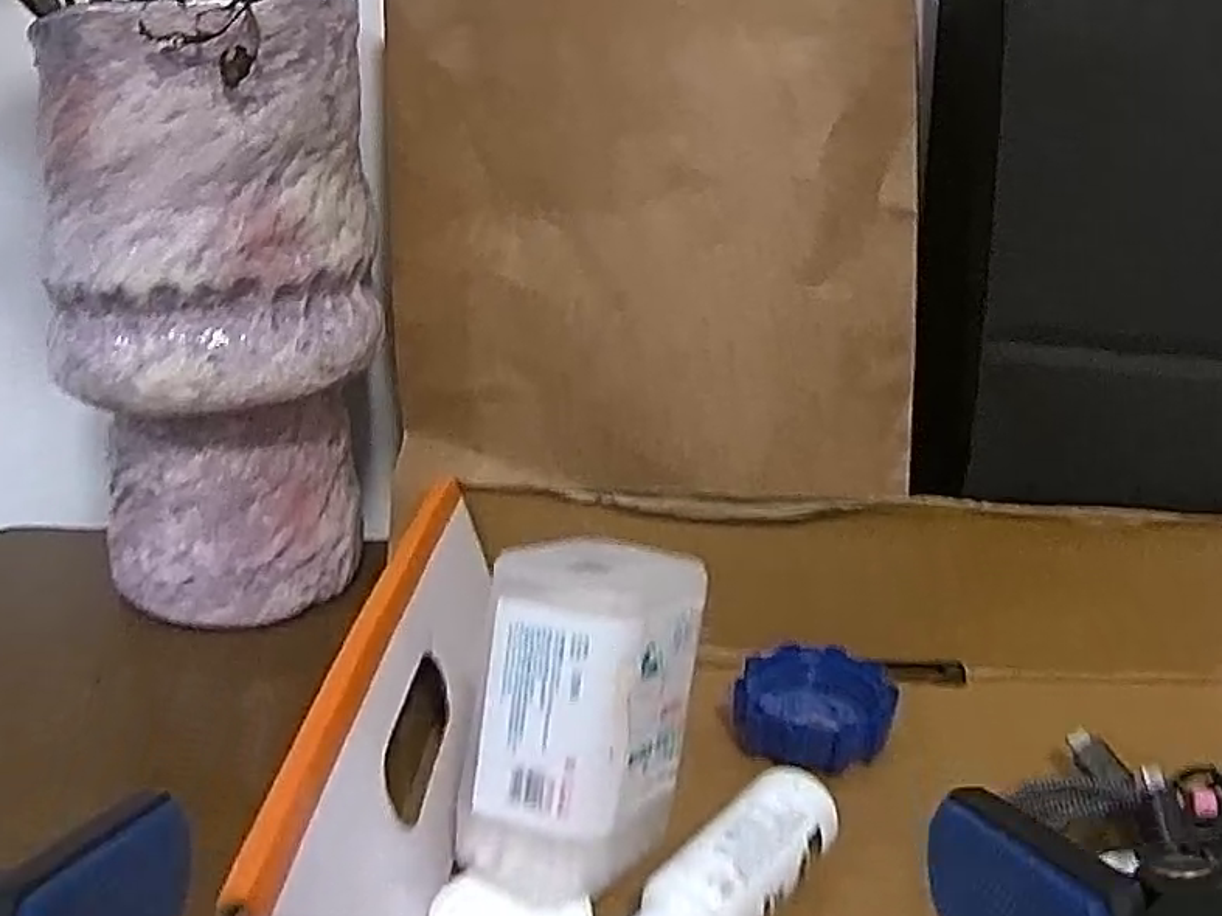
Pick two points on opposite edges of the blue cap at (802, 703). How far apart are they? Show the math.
Actual span ≈ 5.3 cm
Opposite edges: (733, 688), (892, 724)
Apparent span = √((892 − 733)² + (724 − 688)²) = 163 px
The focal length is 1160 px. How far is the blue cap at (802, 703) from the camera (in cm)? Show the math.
Depth = focal length × actual span ÷ apparent span = 1160 × 5.3 ÷ 163 = 37.7 cm
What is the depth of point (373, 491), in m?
0.510
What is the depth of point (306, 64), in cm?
37.5
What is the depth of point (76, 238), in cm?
37.7
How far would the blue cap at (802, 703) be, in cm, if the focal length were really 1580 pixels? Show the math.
Depth = focal length × actual span ÷ apparent span = 1580 × 5.3 ÷ 163 = 51.4 cm
